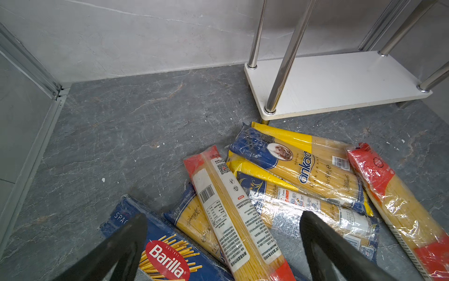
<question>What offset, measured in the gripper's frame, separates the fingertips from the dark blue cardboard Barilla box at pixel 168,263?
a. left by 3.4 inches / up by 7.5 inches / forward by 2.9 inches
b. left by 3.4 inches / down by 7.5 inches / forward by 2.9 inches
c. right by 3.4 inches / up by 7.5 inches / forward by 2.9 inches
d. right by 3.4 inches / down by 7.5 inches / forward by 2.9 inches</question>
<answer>b</answer>
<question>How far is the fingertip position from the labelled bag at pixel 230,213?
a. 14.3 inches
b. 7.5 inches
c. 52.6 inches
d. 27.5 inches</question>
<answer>b</answer>
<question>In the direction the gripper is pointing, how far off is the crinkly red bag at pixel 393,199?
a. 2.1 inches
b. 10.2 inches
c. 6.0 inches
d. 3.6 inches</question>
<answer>c</answer>
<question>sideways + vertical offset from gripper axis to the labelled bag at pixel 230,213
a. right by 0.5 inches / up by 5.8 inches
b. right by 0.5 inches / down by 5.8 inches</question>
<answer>b</answer>
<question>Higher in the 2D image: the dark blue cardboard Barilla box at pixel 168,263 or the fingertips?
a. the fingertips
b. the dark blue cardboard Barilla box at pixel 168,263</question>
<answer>a</answer>
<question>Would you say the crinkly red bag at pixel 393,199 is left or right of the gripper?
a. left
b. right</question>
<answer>b</answer>
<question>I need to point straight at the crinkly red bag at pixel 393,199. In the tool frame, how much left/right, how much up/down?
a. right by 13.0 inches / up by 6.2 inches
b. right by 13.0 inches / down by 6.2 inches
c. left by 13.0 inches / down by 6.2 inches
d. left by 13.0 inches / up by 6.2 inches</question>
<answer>b</answer>
